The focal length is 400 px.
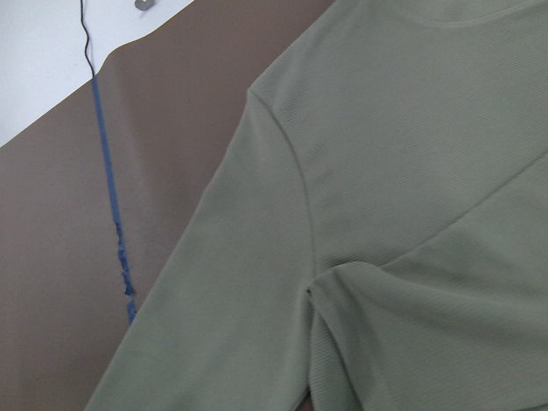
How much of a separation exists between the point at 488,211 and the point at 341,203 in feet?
0.34

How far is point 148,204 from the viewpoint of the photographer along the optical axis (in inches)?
16.20

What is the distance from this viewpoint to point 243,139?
375mm

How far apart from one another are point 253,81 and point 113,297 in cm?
25.4

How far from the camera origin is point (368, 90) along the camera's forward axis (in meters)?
0.33

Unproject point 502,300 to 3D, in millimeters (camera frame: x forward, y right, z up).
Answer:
(252, 142, -59)

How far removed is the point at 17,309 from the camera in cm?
47.1

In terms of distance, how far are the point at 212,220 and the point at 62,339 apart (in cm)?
21.6

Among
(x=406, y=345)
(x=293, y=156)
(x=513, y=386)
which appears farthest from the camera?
(x=293, y=156)

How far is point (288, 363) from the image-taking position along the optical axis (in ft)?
1.02

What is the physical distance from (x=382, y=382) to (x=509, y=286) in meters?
0.10

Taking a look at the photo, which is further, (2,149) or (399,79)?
(2,149)

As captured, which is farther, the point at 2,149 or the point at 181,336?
the point at 2,149

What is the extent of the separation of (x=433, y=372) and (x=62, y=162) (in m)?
0.46

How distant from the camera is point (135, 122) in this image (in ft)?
1.47

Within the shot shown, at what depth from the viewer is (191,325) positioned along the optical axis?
358mm

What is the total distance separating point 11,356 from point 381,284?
0.42m

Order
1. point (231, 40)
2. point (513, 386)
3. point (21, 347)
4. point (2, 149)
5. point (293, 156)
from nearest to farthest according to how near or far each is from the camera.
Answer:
point (513, 386), point (293, 156), point (231, 40), point (21, 347), point (2, 149)

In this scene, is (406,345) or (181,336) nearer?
(406,345)

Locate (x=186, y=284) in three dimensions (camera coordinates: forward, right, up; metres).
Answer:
(0.369, -0.079, -0.072)

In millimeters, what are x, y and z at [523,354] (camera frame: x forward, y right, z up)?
(241, 149, -89)

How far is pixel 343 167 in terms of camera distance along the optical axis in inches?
12.70

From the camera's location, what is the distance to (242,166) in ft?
1.21
